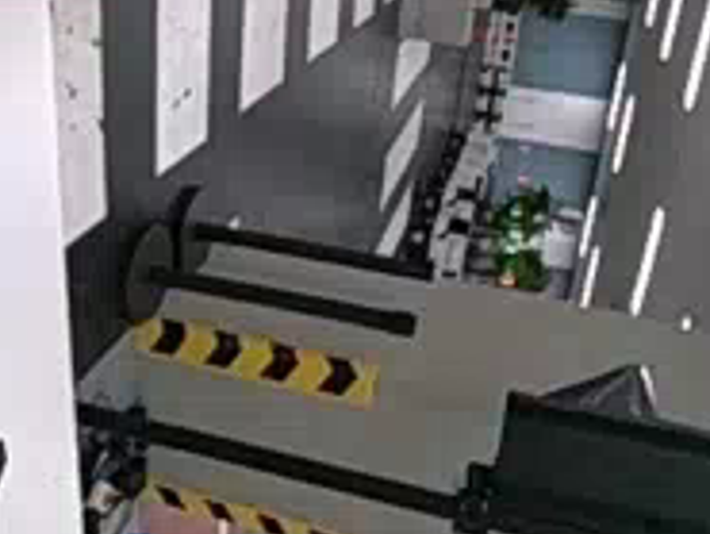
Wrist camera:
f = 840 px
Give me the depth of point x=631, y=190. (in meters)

10.55

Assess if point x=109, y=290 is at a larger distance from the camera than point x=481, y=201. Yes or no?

No.

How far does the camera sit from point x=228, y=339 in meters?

2.67

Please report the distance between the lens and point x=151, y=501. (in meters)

3.07

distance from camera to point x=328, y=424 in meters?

2.73

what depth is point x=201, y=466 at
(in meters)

2.89

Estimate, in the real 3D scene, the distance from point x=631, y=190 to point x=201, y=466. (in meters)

8.79

